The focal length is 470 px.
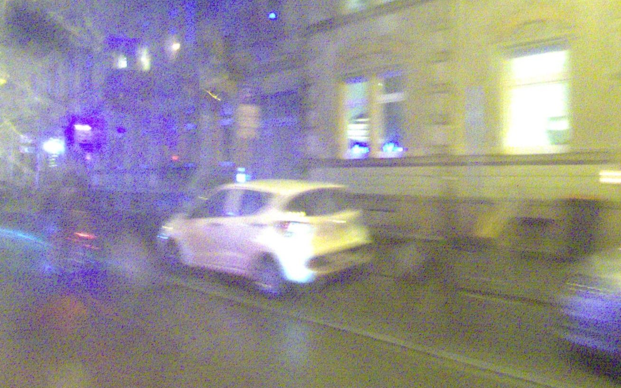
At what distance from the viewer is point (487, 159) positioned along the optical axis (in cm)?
876

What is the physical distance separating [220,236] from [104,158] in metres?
17.0

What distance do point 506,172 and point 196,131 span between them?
10.8 metres

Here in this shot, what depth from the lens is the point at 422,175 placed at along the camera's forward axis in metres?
9.74

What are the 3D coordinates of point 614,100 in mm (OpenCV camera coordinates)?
(4950, -1472, 7290)

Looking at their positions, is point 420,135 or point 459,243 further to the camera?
point 420,135

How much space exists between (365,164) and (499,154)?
3.12 metres

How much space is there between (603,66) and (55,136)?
1065 inches

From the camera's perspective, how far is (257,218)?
21.2 feet

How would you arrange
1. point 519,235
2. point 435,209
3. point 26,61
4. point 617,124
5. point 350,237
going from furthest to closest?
point 26,61
point 435,209
point 519,235
point 617,124
point 350,237

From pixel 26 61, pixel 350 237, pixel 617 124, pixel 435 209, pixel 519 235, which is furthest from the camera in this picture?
pixel 26 61

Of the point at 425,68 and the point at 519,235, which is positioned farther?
the point at 425,68

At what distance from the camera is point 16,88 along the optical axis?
3148 centimetres

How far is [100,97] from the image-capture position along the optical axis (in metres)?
22.1

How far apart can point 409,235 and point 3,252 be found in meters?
8.46

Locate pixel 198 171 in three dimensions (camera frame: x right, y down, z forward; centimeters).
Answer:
(-368, -75, 1613)

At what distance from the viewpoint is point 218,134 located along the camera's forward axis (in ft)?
51.9

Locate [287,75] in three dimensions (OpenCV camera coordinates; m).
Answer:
(-0.60, -3.13, 12.87)

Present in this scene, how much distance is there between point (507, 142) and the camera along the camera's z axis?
8713 millimetres

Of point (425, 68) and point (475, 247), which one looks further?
point (425, 68)

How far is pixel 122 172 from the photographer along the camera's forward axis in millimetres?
20200

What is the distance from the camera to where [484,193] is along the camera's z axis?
8882 mm

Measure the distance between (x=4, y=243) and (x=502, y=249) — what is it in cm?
1127
